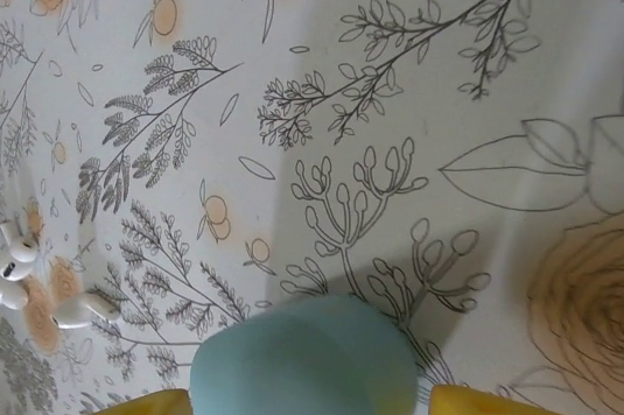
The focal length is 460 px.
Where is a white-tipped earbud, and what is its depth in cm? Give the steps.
Location: (72, 314)
Endpoints: (53, 315), (113, 305)
Span in pixels = √((113 − 53)² + (315 − 305)²) = 61 px
True span ≈ 2.6 cm
Depth = focal length × true span ÷ span in pixels = 460 × 2.6 ÷ 61 = 19.6 cm
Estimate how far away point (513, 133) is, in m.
0.083
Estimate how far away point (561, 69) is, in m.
0.077
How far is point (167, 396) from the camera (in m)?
0.086
